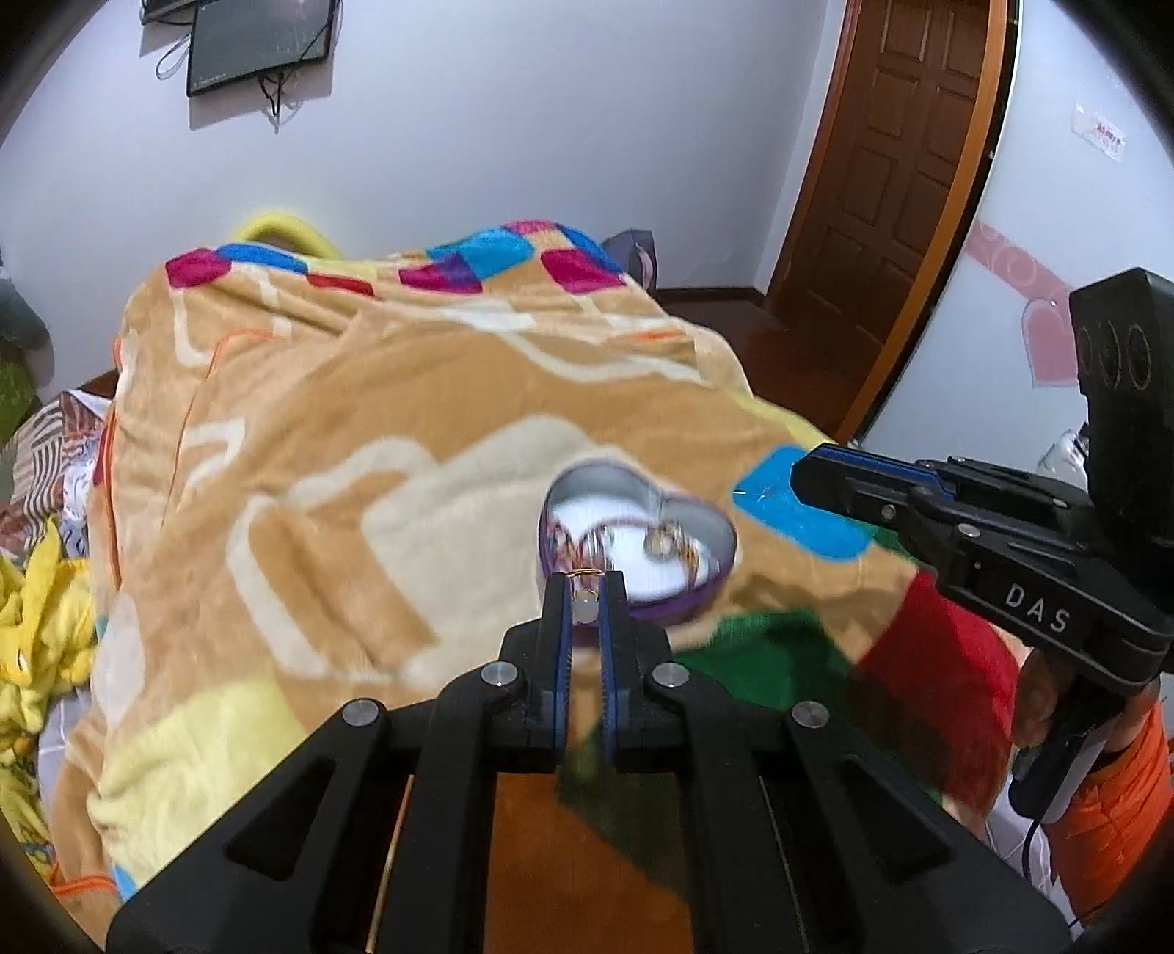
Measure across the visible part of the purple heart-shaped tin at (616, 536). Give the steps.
True size: about 9.7 cm
Edge pixels: (541, 507), (726, 579)
Apparent size = sqrt((726 - 541)^2 + (579 - 507)^2) = 199 px
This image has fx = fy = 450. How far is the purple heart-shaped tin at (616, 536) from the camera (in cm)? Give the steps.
Distance from the camera = focal length * true size / apparent size = 450 * 9.7 / 199 = 21.9 cm
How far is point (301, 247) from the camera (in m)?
0.95
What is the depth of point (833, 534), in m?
0.26
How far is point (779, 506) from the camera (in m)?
0.28
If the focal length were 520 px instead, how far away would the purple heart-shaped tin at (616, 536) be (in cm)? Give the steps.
Distance from the camera = focal length * true size / apparent size = 520 * 9.7 / 199 = 25.3 cm
